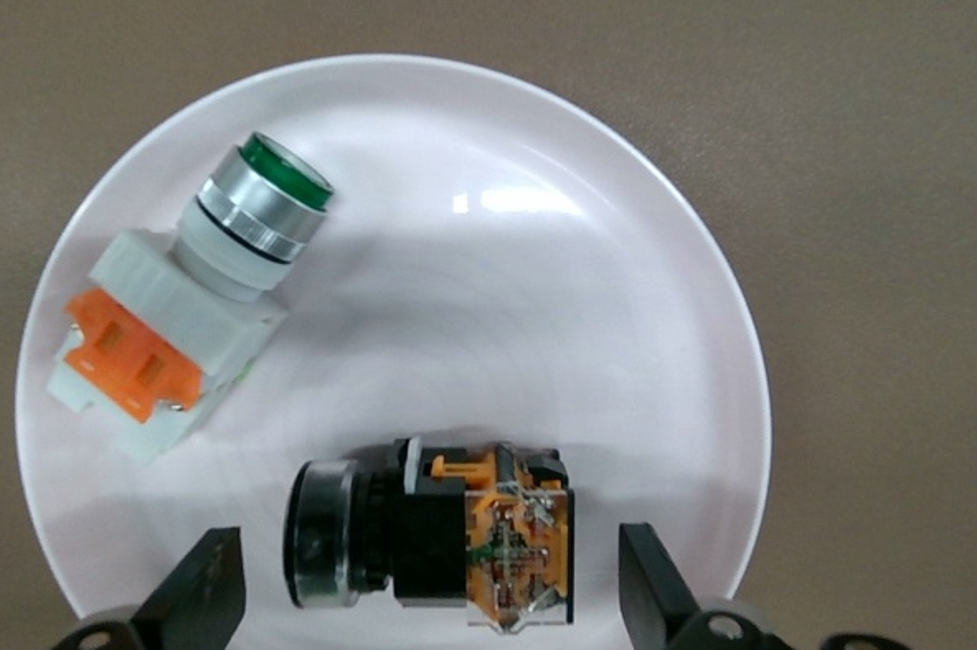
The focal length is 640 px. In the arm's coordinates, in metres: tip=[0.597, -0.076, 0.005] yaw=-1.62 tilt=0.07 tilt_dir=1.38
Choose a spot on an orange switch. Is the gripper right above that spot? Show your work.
Orange switch: at (431, 525)
Where the gripper would land: (430, 536)
Error right in the image ≈ 0.003 m
Error up in the image ≈ 0.010 m
Image right, in the arm's axes = (cos(yaw), sin(yaw)) = (cos(-1.62), sin(-1.62)) = (-0.049, -0.999)
Image up, in the arm's axes = (-sin(yaw), cos(yaw)) = (0.999, -0.049)
Move = error right × image right + error up × image up = 0.003 × (-0.049, -0.999) + 0.010 × (0.999, -0.049) = (0.010, -0.003) m
Target = tip + move = (0.597, -0.076) + (0.010, -0.003) = (0.607, -0.079) m
Distance to move = √(0.010² + (-0.003)²) = 0.010 m
Lined up (within 0.02 m)? 0.010 < 0.02, so yes
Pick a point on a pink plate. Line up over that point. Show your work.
Pink plate: at (603, 287)
Where the gripper would land: (430, 536)
Error right in the image ≈ 0.044 m
Error up in the image ≈ 0.063 m
Image right, in the arm's axes = (cos(yaw), sin(yaw)) = (cos(-1.62), sin(-1.62)) = (-0.049, -0.999)
Image up, in the arm's axes = (-sin(yaw), cos(yaw)) = (0.999, -0.049)
Move = error right × image right + error up × image up = 0.044 × (-0.049, -0.999) + 0.063 × (0.999, -0.049) = (0.061, -0.047) m
Target = tip + move = (0.597, -0.076) + (0.061, -0.047) = (0.658, -0.123) m
Distance to move = √(0.061² + (-0.047)²) = 0.077 m
Lined up already (within 0.02 m)? 0.077 ≥ 0.02, so no
